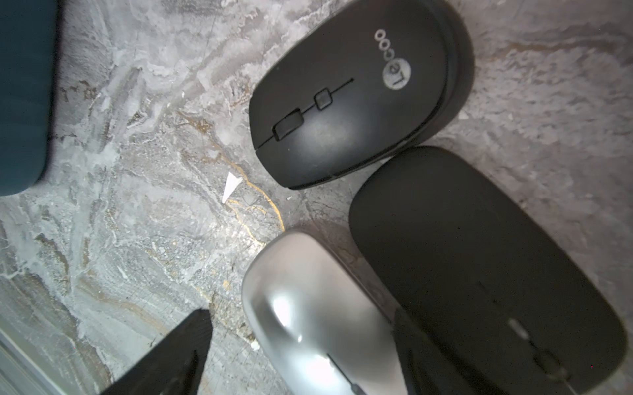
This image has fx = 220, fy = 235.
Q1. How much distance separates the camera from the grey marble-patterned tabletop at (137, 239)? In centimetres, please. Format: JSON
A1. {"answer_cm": 15.7}

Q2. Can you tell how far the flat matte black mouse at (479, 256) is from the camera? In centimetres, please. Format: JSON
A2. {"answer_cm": 8.5}

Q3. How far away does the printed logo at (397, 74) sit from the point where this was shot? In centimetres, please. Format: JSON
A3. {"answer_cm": 7.7}

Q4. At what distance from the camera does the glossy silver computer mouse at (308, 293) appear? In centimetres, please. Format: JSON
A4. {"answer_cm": 10.6}

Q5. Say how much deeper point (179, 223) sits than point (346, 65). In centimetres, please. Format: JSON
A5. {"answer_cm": 6.3}

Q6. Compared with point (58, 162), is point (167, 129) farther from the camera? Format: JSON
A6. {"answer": false}

